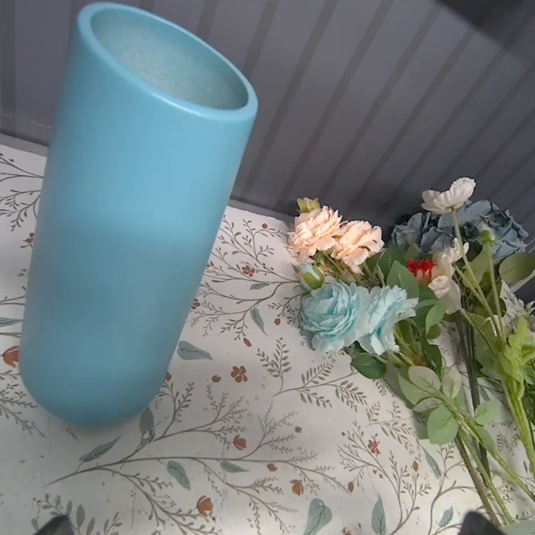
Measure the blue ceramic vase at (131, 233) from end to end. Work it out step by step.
Actual size ≈ 21.9 cm
Edge pixels: (92, 425), (174, 24)
Apparent size = √((174 − 92)² + (425 − 24)²) = 409 px
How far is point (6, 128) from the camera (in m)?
0.424
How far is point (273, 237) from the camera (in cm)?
50.0
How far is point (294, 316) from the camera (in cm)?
42.8
